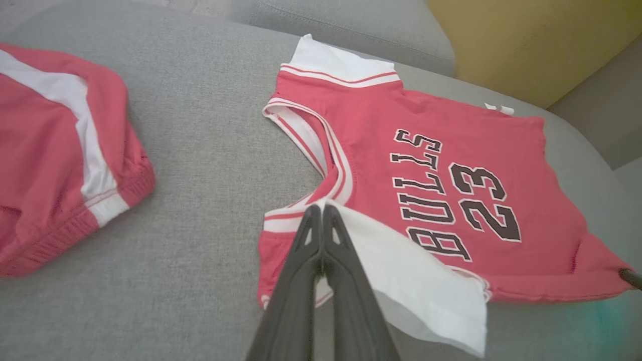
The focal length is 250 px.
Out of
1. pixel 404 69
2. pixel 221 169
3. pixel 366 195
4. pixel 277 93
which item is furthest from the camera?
pixel 404 69

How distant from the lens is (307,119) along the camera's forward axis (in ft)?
0.785

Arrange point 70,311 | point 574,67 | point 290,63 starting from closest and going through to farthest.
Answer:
point 70,311 → point 290,63 → point 574,67

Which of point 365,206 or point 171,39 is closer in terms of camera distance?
point 365,206

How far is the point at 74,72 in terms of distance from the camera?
6.93 inches

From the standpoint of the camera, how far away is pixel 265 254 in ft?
0.578

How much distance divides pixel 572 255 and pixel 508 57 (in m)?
0.515

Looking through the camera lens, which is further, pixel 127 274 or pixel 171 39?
pixel 171 39

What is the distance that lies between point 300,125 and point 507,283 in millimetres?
239

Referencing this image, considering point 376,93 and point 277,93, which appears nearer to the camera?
point 277,93

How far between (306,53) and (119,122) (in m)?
0.232

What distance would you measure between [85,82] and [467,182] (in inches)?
14.55

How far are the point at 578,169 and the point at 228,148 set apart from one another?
0.581 m

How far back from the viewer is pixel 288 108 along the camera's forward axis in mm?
243

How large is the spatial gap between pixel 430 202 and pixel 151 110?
27.9 centimetres

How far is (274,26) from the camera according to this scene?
477 mm

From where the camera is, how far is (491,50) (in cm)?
59.4

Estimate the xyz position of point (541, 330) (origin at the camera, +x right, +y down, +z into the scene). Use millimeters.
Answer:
(226, 143, 239)

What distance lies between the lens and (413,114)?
1.043 feet

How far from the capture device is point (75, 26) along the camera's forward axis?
0.814 feet

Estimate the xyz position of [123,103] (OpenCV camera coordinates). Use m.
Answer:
(-0.144, -0.064, 0.173)

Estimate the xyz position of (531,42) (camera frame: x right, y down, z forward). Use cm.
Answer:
(47.9, -33.8, 53.0)

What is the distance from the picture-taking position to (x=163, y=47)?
26.2 cm
